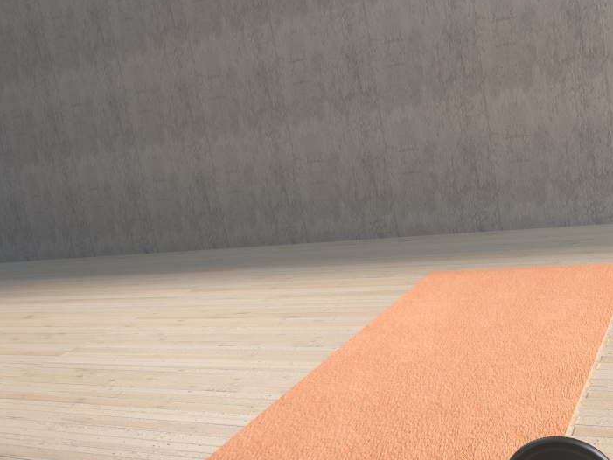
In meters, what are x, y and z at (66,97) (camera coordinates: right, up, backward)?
(-1.41, 0.78, -4.55)

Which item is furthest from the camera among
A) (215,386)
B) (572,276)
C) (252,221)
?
(252,221)

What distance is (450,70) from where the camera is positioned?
3463mm

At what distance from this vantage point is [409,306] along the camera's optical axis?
257 cm

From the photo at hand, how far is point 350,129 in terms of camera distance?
375 centimetres

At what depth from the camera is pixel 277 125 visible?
3.93 meters

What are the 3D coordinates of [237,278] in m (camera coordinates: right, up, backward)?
(-0.31, -0.22, -3.45)

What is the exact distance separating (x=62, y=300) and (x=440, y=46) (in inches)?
82.1

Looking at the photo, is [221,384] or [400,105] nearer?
[221,384]

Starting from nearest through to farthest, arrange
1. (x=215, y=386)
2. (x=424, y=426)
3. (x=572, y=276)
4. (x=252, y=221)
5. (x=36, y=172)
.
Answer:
(x=424, y=426) → (x=215, y=386) → (x=572, y=276) → (x=252, y=221) → (x=36, y=172)

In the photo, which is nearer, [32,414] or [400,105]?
[32,414]

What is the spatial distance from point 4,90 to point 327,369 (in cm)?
350

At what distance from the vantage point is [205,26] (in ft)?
13.1

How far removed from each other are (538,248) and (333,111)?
1.23 meters

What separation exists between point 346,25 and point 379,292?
1.44 m

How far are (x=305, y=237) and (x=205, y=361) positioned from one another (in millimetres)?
1710

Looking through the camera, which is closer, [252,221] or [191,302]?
[191,302]

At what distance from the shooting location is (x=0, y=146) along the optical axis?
490 cm

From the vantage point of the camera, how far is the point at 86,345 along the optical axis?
277 cm

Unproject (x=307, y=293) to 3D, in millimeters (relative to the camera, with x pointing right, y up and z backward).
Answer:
(3, -244, -2980)

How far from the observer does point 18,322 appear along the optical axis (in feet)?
10.9

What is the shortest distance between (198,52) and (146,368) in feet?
7.05

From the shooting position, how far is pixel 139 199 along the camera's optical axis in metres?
4.46
